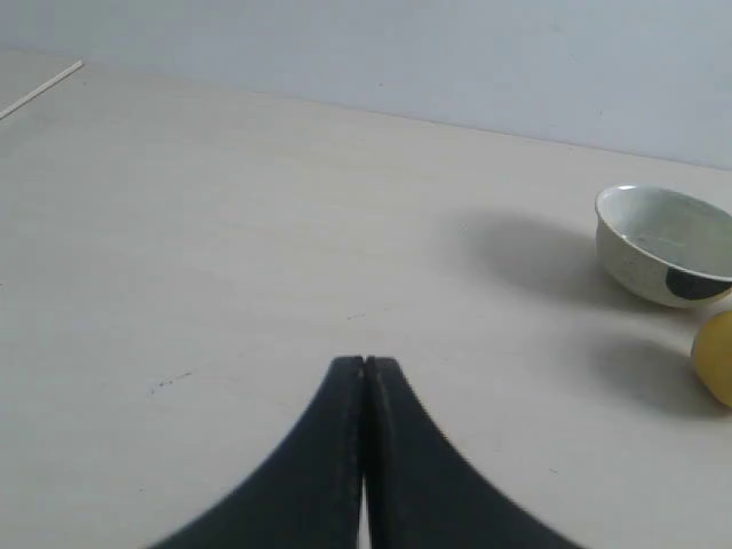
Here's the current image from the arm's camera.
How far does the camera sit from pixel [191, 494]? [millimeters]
Maybe 264 millimeters.
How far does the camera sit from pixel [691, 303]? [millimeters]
Maybe 408 millimeters.
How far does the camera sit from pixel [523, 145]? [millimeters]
Maybe 638 millimeters.
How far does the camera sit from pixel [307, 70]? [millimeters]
Maybe 638 millimeters.
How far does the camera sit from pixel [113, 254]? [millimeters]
Maybe 392 millimeters.
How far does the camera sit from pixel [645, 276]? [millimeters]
Maybe 396 millimeters.
